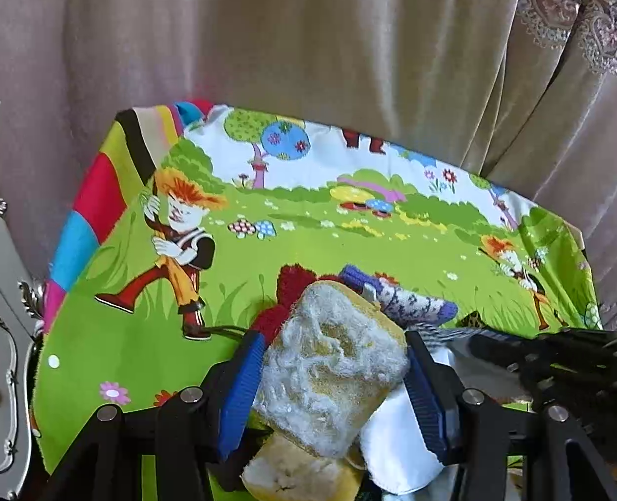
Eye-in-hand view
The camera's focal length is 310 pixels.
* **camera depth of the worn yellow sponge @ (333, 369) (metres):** 0.106
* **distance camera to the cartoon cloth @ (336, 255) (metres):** 0.403
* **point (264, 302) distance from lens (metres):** 0.317
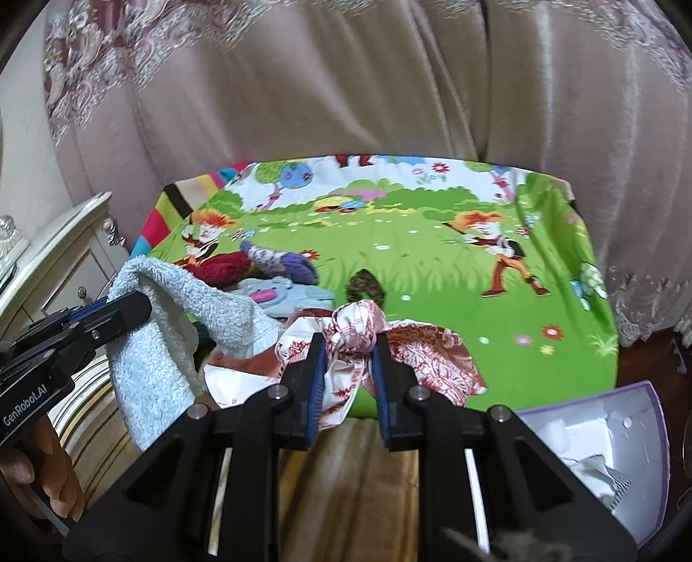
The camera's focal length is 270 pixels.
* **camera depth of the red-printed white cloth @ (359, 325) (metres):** 0.109
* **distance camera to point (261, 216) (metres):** 0.603
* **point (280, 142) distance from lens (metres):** 0.655
